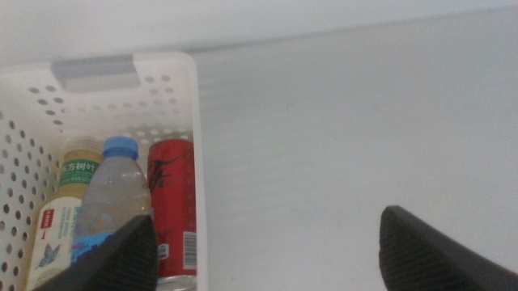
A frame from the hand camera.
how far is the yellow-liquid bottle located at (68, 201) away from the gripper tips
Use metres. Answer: 0.298
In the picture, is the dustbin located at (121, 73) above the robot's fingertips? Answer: yes
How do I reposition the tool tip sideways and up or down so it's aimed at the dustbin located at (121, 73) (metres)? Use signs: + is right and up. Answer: [-0.130, 0.013]
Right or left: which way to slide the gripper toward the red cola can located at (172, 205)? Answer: left
